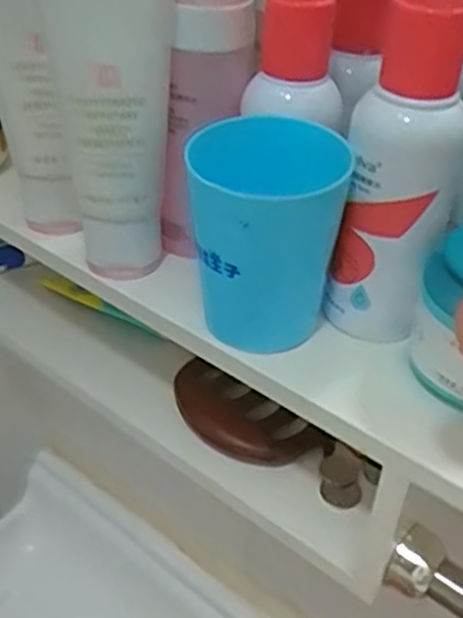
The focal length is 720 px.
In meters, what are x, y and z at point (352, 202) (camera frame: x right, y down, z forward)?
(0.047, -0.041, 0.280)

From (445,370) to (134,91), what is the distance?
0.557 feet

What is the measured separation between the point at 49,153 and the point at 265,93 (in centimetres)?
11.5

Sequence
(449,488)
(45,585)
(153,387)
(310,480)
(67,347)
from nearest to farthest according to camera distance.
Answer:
(449,488), (310,480), (153,387), (67,347), (45,585)

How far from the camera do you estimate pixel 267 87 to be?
0.30 m

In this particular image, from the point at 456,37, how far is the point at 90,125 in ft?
0.48

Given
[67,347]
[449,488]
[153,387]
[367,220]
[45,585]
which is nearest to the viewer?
[449,488]

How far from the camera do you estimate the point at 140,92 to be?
1.002 ft

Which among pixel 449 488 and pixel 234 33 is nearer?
pixel 449 488

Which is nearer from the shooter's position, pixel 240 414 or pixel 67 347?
pixel 240 414

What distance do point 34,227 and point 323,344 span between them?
171 mm

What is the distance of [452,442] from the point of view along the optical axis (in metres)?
0.27

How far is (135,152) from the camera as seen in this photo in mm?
308

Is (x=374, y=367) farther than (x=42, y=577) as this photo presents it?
No

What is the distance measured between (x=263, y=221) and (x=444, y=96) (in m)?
0.08

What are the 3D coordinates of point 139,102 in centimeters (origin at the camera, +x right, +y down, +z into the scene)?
(-3.9, -8.8, 30.5)

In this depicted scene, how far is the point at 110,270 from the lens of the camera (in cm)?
34.1

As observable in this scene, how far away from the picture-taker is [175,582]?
61.5cm

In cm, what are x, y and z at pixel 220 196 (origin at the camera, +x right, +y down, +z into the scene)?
(-0.4, -3.9, 25.0)

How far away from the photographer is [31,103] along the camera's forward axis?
0.34m

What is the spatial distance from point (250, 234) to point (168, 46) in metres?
0.10

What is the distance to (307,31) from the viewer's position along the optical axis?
290mm

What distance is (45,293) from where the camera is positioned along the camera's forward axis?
1.605 feet
